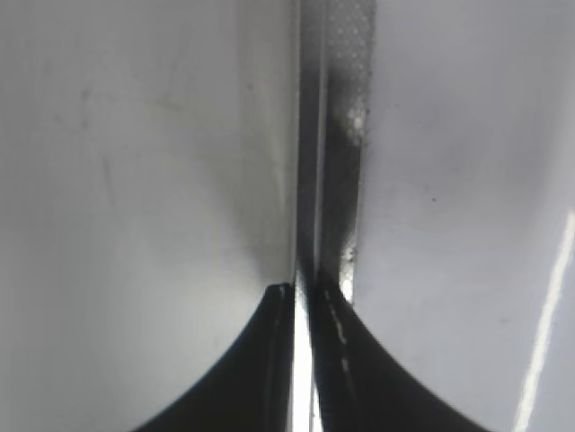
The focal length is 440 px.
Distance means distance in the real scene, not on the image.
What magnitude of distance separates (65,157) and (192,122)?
3.4 cm

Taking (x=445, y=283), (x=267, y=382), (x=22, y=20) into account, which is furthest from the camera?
(x=445, y=283)

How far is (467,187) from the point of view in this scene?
0.386ft

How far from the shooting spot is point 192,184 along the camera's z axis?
0.381 feet

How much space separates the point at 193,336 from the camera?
0.439ft

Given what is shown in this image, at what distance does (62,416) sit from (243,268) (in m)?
0.082

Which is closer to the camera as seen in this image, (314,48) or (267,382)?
(267,382)

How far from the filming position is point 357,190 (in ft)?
0.376

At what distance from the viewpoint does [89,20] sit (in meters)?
0.099

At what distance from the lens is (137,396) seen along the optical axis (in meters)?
0.142

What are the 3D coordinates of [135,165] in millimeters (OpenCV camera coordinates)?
(-39, -9, 114)

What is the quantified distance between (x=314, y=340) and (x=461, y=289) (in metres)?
0.047

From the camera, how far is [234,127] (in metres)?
0.111

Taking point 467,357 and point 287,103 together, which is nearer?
point 287,103

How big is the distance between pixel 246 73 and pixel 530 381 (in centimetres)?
12.9

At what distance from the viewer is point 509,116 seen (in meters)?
0.111

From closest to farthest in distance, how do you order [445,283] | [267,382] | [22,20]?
[267,382] → [22,20] → [445,283]

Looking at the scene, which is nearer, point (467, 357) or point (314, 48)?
point (314, 48)

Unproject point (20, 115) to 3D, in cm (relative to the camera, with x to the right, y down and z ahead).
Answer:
(-6.5, -2.1, 10.8)

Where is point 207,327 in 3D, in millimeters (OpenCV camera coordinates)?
(-24, 37, 132)

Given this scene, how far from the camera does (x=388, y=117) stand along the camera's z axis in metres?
0.110

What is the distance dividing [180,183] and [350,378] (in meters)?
0.066

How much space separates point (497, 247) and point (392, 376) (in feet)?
0.217
